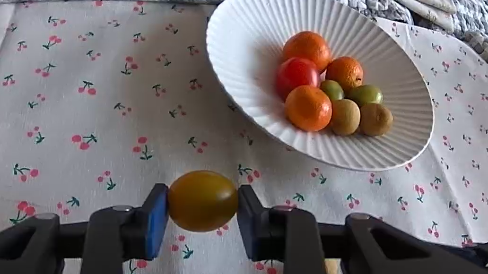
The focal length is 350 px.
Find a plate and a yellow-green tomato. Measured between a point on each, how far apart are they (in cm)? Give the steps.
Plate: at (256, 28), depth ≈ 31.8 cm
Yellow-green tomato: at (202, 201), depth ≈ 13.8 cm
Gap in the image plane ≈ 12.2 cm
Depth gap = 31.8 - 13.8 = 18.0 cm
Distance = √(gap in the image plane² + depth gap²) = √(12.2² + 18.0²) = 21.7 cm
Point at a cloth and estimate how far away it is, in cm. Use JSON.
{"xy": [18, 123], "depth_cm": 23.3}
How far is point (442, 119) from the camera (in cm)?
32.9
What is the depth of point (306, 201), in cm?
24.0
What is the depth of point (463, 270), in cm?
5.7
